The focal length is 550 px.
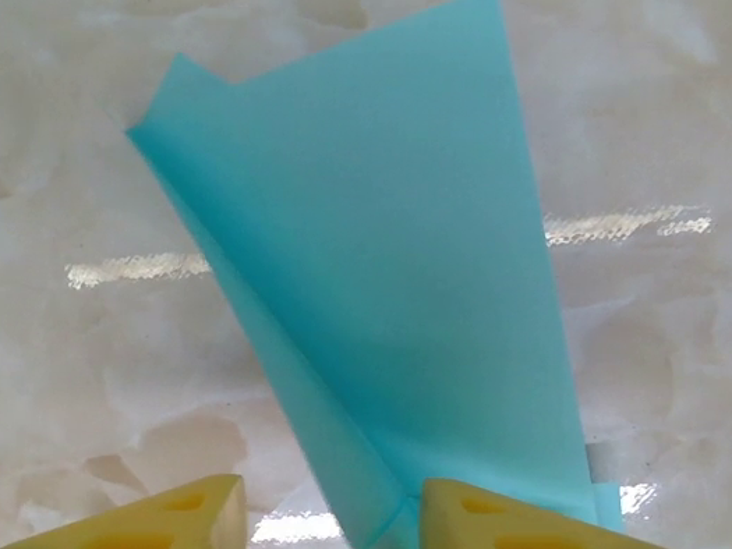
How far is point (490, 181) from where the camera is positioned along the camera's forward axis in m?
0.115

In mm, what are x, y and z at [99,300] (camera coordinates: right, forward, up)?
(-61, 121, -6)

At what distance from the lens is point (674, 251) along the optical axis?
0.119m

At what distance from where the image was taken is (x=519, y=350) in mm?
119

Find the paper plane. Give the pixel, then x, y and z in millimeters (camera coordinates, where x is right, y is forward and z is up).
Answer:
(381, 271), at (3, 117, 1)

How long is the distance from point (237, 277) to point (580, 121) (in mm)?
79

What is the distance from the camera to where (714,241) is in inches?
4.69

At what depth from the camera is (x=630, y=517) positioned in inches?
5.00

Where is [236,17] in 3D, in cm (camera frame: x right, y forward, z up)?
(-2.7, 11.3, 5.3)

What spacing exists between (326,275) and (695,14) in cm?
8.9

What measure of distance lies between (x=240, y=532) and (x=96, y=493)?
6.4 centimetres

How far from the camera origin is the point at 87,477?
127 mm

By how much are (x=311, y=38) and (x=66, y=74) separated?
5.3cm

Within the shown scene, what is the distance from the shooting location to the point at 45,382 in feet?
0.406

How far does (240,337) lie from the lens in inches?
4.81
